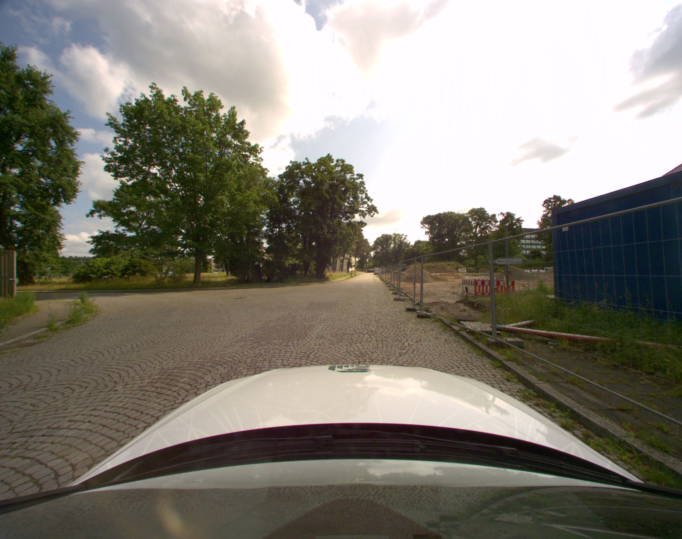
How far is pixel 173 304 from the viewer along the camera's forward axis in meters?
13.5

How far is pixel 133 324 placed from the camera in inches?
318

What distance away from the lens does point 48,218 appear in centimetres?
2828

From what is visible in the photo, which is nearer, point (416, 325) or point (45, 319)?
point (416, 325)

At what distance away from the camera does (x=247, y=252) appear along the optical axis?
3226 centimetres

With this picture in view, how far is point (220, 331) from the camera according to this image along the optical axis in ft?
21.4

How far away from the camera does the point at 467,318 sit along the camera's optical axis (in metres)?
6.88

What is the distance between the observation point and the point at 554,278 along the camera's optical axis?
674cm

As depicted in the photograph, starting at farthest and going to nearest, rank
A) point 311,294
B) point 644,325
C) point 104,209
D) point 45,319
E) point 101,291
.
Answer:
point 104,209 → point 101,291 → point 311,294 → point 45,319 → point 644,325

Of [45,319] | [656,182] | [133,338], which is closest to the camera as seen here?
[656,182]

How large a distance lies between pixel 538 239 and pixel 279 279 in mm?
31342

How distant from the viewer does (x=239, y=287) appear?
25522mm

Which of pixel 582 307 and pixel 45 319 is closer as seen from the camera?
pixel 582 307

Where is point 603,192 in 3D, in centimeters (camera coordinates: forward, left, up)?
(595, -601, 173)

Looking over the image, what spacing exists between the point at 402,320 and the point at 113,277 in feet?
128

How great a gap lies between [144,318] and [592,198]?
45.9 ft

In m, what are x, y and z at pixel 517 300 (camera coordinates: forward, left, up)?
(7.30, -4.93, -0.91)

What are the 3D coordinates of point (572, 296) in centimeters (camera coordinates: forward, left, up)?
(690, -615, -77)

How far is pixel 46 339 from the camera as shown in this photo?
6.89 m

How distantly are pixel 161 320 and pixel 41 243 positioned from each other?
34995mm

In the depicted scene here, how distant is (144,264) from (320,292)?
29.6 metres

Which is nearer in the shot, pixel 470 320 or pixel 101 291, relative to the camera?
pixel 470 320

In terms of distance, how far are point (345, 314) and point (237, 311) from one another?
431 centimetres
